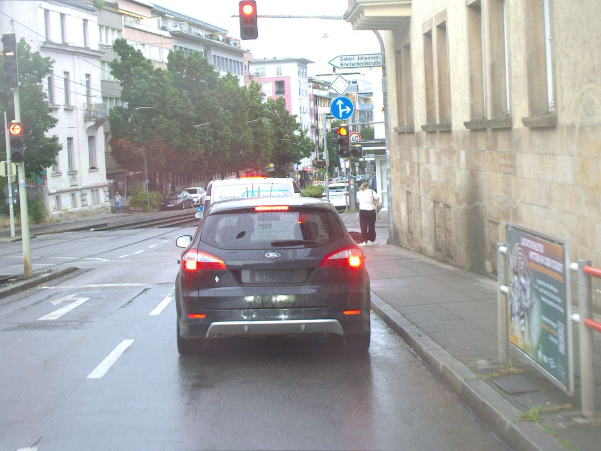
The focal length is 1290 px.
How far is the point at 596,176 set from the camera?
13.0 metres

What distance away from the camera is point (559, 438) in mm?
6964

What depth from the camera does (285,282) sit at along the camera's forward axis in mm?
11120

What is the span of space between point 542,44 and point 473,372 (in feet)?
22.0

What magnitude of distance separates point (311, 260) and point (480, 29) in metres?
9.49

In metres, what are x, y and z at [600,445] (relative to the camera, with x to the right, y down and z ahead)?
(1.58, 1.15, 6.81)

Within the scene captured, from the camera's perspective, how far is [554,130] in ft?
48.3

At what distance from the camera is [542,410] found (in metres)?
7.71

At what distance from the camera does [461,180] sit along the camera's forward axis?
74.0 ft

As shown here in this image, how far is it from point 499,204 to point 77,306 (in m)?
6.21

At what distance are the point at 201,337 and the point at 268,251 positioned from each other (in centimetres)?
101

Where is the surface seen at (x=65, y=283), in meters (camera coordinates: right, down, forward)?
(-4.22, 1.03, 23.02)

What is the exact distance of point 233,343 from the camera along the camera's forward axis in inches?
439

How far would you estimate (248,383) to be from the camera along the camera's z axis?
11065mm

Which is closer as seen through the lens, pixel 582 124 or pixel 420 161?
pixel 582 124

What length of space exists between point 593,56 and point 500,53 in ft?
17.2

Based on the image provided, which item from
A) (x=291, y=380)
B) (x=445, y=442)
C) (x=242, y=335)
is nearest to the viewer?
(x=445, y=442)

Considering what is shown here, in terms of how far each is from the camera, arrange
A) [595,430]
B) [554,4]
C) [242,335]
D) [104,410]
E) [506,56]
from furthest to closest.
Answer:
[506,56]
[554,4]
[242,335]
[104,410]
[595,430]

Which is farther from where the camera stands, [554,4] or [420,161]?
[420,161]

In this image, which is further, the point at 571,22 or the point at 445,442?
the point at 571,22

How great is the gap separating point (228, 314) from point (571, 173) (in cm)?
491

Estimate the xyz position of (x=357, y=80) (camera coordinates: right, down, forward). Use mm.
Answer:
(1438, -3644, 32526)

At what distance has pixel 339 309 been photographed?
441 inches
